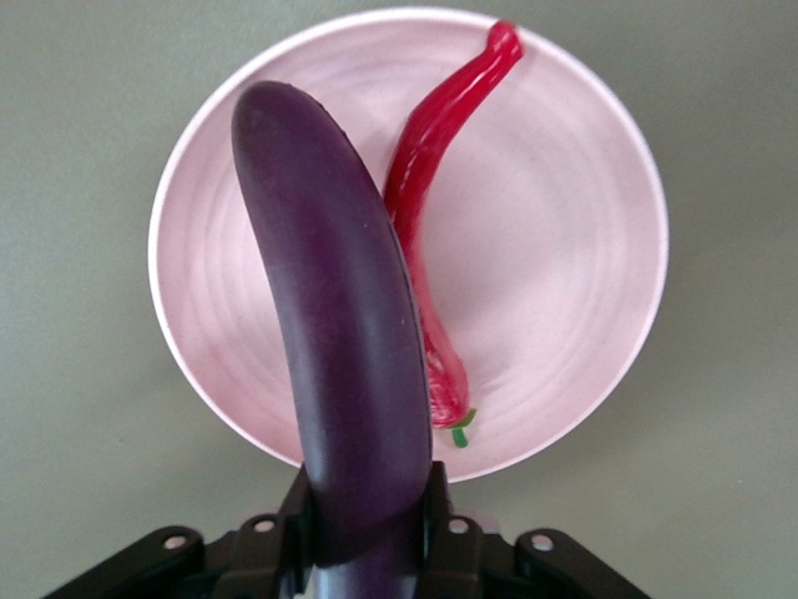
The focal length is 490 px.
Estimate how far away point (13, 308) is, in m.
0.204
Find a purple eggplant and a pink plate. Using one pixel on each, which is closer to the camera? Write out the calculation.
Purple eggplant: pixel (331, 252), depth ≈ 11.0 cm
Pink plate: pixel (546, 221), depth ≈ 19.4 cm
Depths: 11.0 < 19.4
Answer: purple eggplant
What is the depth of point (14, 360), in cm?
21.6
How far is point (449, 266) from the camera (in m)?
0.201
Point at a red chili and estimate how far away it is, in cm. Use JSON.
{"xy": [444, 111], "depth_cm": 16.9}
